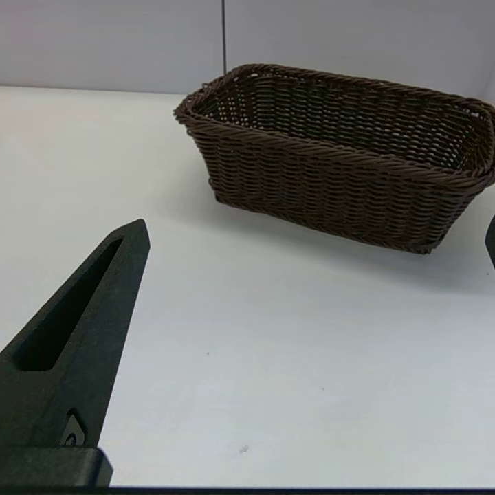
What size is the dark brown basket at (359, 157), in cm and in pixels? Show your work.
Physical size ≈ 25.3 cm
Opposite edges: (186, 126), (492, 184)
Apparent size = √((492 − 186)² + (184 − 126)²) = 311 px
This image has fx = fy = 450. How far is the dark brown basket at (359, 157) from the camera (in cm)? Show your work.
Depth = focal length × physical size / apparent size = 450 × 25.3 / 311 = 36.6 cm
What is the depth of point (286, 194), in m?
0.412
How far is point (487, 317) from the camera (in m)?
0.353
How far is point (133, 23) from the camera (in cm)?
63.8
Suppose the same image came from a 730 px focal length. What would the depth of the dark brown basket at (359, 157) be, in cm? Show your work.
Depth = focal length × physical size / apparent size = 730 × 25.3 / 311 = 59.4 cm
